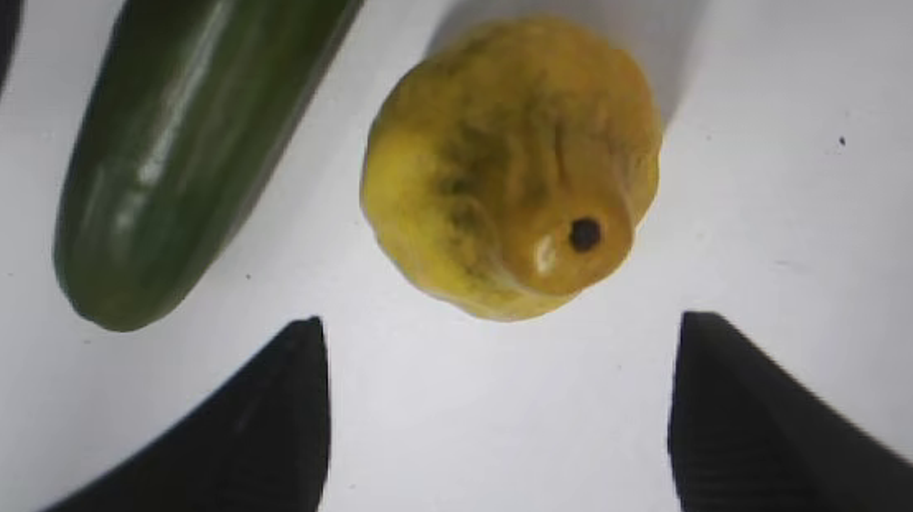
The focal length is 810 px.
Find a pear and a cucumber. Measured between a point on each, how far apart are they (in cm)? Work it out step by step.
Pear: at (511, 168), depth ~ 15.8 cm
Cucumber: at (223, 69), depth ~ 19.8 cm
Gap in the image plane ~ 7.5 cm
Depth gap = 19.8 - 15.8 = 4.0 cm
Straight-line distance = sqrt(gap in the image plane**2 + depth gap**2) = sqrt(7.5**2 + 4.0**2) = 8.5 cm
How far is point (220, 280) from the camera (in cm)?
25.9
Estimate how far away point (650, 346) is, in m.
0.24
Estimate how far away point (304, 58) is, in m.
0.20
